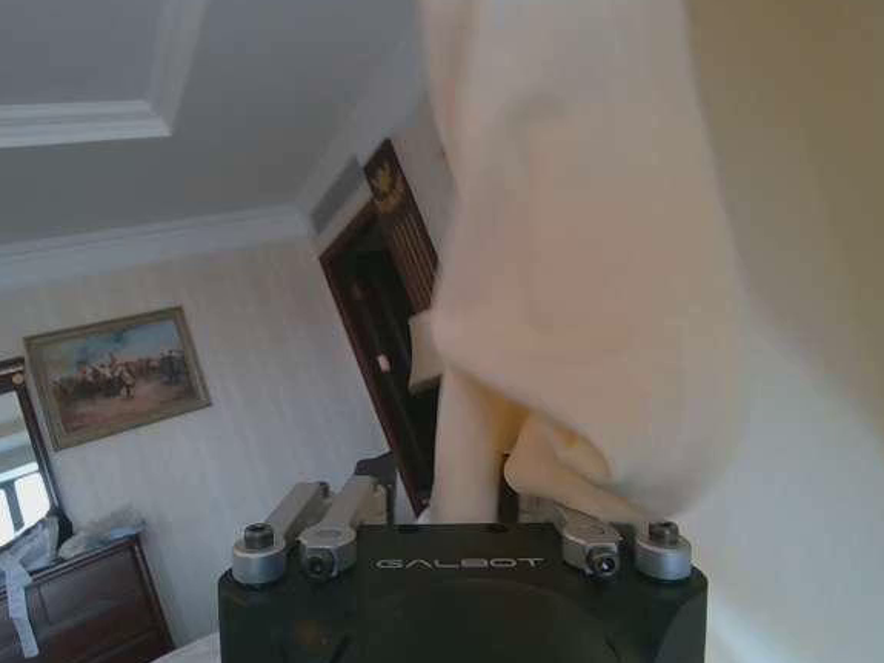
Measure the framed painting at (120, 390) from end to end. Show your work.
True size ≈ 61.3 cm
Edge pixels: (100, 322), (131, 428)
Size in pixels = √((131 − 100)² + (428 − 322)²) = 110 px
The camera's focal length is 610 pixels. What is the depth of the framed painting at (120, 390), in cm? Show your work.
Distance = focal length × true size ÷ size in pixels = 610 × 61.3 ÷ 110 = 339.9 cm
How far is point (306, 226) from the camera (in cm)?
408.8
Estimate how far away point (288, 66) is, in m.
2.637
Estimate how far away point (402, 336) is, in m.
3.978
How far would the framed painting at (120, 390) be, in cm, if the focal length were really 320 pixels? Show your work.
Distance = focal length × true size ÷ size in pixels = 320 × 61.3 ÷ 110 = 178.3 cm
